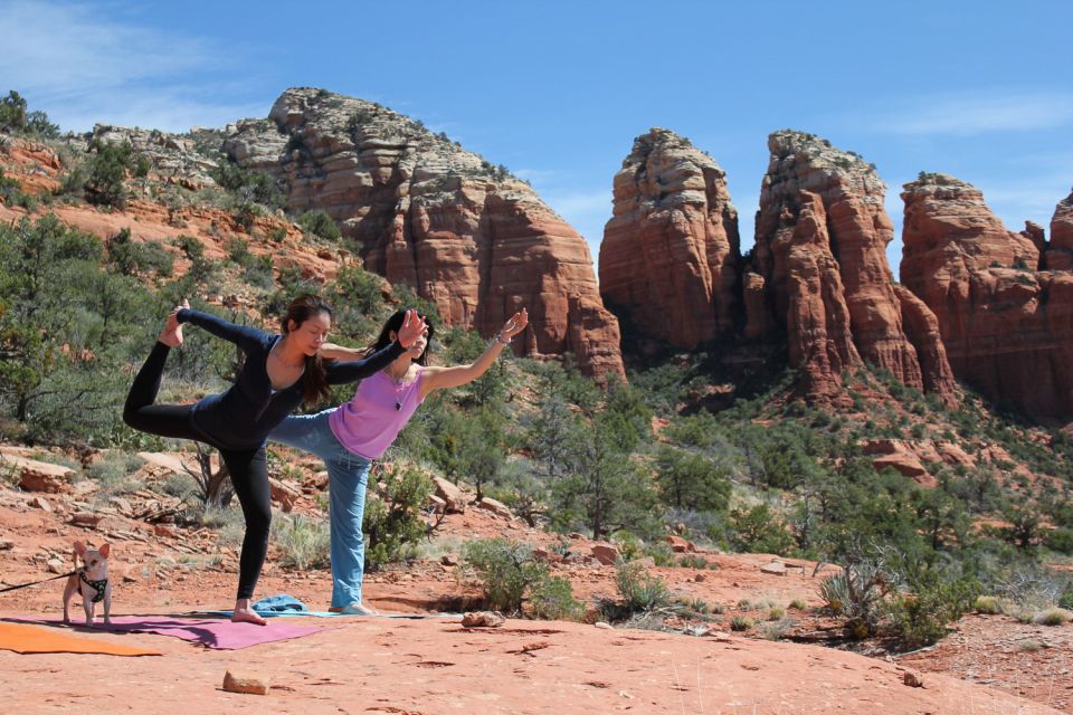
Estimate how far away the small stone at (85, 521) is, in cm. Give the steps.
Endpoints: (70, 515), (102, 520)
Physical size ~ 27.7 cm
Size in pixels = sqrt((102 - 70)**2 + (520 - 515)**2) = 32 px
Focal length ~ 950 px
Distance from the camera = focal length * physical size / size in pixels = 950 * 27.7 / 32 = 822.3 cm
